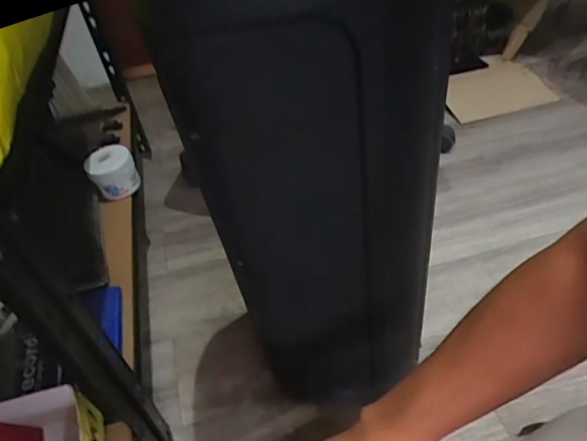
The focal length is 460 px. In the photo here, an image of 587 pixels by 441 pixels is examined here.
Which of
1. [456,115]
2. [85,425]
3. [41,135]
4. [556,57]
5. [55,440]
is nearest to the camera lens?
[85,425]

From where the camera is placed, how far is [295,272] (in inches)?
18.51

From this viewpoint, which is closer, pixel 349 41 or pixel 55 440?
pixel 349 41

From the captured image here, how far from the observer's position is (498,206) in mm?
937

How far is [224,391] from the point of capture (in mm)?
697

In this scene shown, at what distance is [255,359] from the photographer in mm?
716

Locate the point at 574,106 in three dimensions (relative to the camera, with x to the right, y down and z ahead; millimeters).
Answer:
(714, -288, 1164)

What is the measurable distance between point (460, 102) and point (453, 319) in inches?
22.85

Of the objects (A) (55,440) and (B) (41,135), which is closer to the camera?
(A) (55,440)

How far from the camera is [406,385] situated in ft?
1.303

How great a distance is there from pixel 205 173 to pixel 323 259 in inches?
6.20

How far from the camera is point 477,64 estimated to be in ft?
4.158

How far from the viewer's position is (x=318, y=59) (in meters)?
0.303

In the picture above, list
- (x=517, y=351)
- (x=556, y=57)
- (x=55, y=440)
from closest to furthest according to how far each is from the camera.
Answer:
(x=517, y=351) < (x=55, y=440) < (x=556, y=57)

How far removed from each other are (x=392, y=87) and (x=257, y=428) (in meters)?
0.524

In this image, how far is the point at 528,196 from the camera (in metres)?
0.953

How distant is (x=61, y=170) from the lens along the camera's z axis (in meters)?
0.760

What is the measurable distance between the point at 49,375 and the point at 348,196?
0.406m

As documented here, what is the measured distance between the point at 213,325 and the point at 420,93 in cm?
55.9

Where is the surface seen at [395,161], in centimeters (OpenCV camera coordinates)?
(8.8, -5.1, 39.5)

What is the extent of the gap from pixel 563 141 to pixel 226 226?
3.191ft

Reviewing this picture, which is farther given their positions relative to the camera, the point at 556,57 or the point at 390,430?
the point at 556,57

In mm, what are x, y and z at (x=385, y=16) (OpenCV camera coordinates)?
(54, -118, 267)
